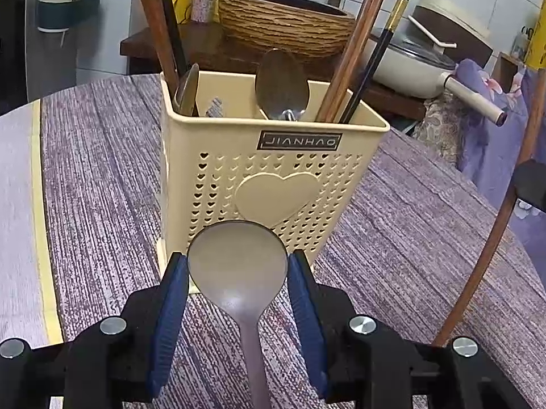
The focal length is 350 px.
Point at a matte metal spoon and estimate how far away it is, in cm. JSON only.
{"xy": [282, 85], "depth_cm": 23.0}
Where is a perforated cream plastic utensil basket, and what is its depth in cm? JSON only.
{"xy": [282, 175], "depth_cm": 20.9}
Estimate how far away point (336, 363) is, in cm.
6.8
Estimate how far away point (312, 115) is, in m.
0.262
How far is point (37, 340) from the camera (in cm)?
19.5
